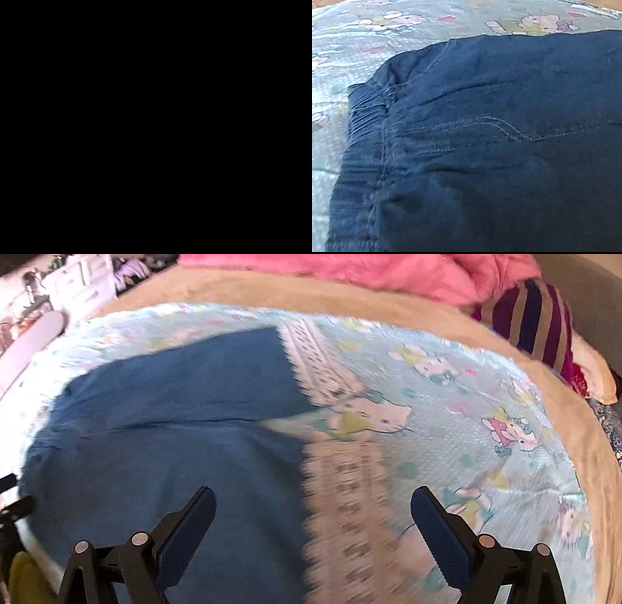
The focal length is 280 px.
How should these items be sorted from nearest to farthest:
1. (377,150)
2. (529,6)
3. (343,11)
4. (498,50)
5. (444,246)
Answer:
(444,246) → (377,150) → (498,50) → (529,6) → (343,11)

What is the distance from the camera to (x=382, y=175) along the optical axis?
0.18 m

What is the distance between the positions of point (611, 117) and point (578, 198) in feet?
0.31

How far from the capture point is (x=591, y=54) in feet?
1.01

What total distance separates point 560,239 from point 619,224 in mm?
42

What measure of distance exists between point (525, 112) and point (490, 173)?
0.07 metres

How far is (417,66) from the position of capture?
0.909 feet

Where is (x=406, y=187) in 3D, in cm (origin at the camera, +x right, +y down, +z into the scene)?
(-3.9, 3.6, 16.9)

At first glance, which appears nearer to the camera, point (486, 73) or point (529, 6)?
point (486, 73)

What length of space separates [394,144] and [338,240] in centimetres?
7.9

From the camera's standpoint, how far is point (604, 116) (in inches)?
8.73

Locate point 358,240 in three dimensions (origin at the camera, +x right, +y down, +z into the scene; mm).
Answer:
(-63, 59, 139)

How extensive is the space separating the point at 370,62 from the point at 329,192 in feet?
0.64

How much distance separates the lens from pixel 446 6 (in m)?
0.48

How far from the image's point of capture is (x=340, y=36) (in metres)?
0.42

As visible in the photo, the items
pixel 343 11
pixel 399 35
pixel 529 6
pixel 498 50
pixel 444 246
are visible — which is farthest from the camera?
pixel 343 11

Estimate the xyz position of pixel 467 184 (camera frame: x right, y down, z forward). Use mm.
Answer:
(0, 36, 173)

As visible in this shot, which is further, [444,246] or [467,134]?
[467,134]

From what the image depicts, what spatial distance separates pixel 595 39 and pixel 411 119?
269 millimetres

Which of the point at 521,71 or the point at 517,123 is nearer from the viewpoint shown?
the point at 517,123

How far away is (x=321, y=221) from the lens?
17.3 cm

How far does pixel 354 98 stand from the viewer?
9.77 inches

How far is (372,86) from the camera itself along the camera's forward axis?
255 mm
